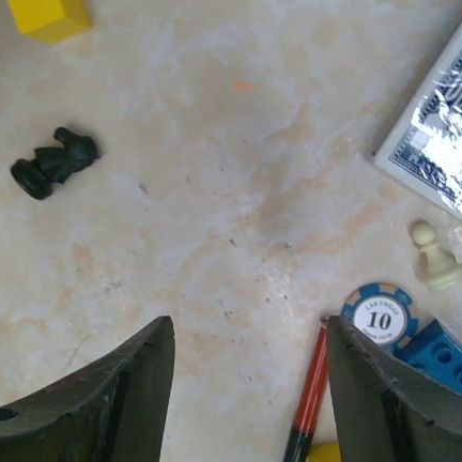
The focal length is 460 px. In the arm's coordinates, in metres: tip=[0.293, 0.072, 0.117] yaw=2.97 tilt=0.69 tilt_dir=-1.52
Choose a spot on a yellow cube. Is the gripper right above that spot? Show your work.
Yellow cube: at (64, 24)
Spot straight below the gripper: (286, 260)
Offset right in the image: about -0.105 m
Offset up in the image: about 0.115 m
Image right, in the arm's axes = (cos(yaw), sin(yaw)) = (cos(2.97), sin(2.97)) = (-0.985, 0.171)
Image up, in the arm's axes = (-sin(yaw), cos(yaw)) = (-0.171, -0.985)
Move = offset right * image right + offset up * image up = -0.105 * (-0.985, 0.171) + 0.115 * (-0.171, -0.985) = (0.084, -0.131) m
Target = tip + move = (0.293, 0.072) + (0.084, -0.131) = (0.377, -0.059) m
Length of the move = sqrt(0.084^2 + (-0.131)^2) = 0.156 m
Lined up (within 0.02 m)? 0.156 >= 0.02, so no
